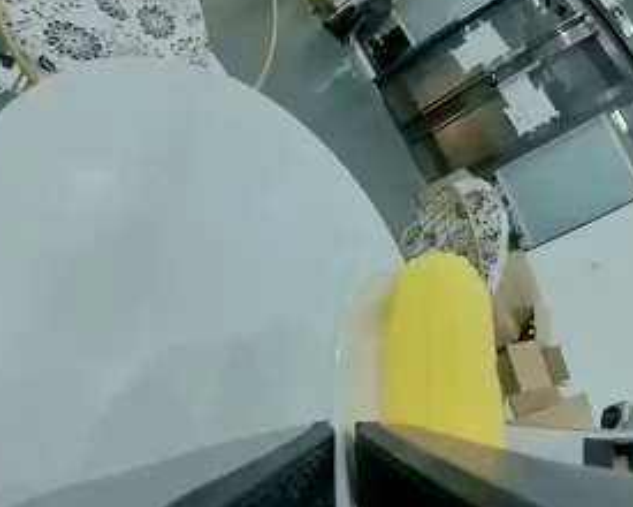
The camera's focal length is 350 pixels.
Q: Locate the corn with one point.
A: (443, 349)
Q: Please determine how far apart the surface at (477, 180) and the surface at (583, 130) are.
A: roughly 3.20 m
